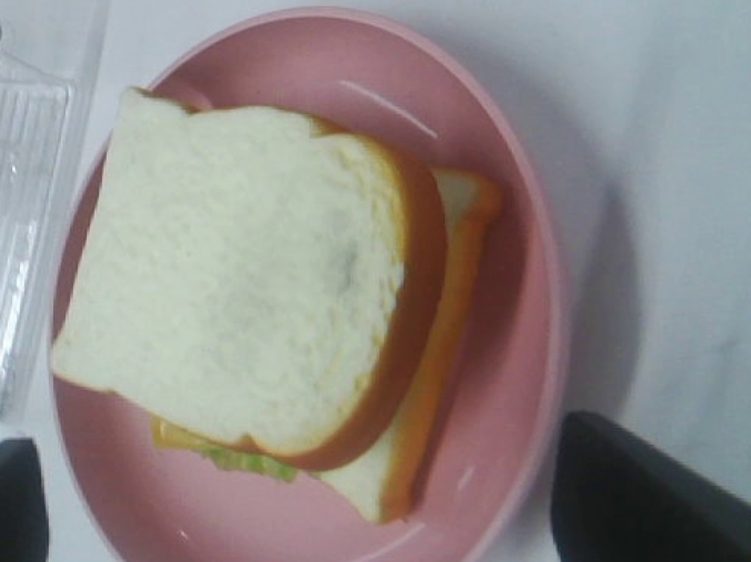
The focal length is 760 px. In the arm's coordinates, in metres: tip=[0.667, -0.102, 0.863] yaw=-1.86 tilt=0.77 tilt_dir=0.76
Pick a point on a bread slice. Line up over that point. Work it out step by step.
Bread slice: at (256, 294)
Where the gripper would land: (537, 399)
Error right in the image ~ -0.067 m
Error up in the image ~ 0.028 m
Image right, in the arm's axes = (cos(yaw), sin(yaw)) = (cos(-1.86), sin(-1.86)) = (-0.285, -0.958)
Image up, in the arm's axes = (-sin(yaw), cos(yaw)) = (0.958, -0.285)
Move = error right * image right + error up * image up = -0.067 * (-0.285, -0.958) + 0.028 * (0.958, -0.285) = (0.046, 0.056) m
Target = tip + move = (0.667, -0.102) + (0.046, 0.056) = (0.713, -0.046) m
Distance to move = sqrt(0.046**2 + 0.056**2) = 0.072 m
Already lined up (within 0.02 m)? 0.072 >= 0.02, so no
